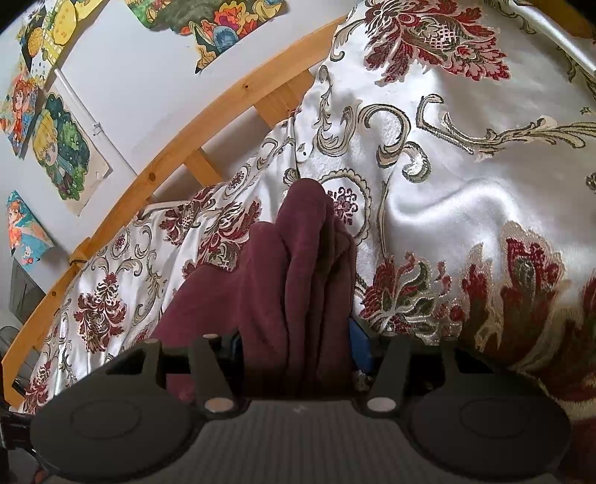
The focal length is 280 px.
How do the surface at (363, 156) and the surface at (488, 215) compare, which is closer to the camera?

surface at (488, 215)

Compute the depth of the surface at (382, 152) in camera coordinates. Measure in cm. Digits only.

18.7

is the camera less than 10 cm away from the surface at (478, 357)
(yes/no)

yes

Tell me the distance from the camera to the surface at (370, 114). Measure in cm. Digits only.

20.3

